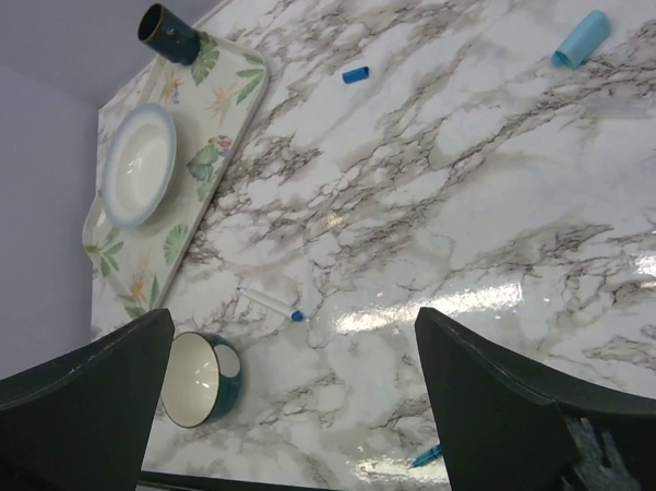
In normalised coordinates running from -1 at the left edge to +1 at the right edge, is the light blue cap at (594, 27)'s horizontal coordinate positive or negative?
Positive

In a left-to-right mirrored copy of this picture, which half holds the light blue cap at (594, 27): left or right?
Left

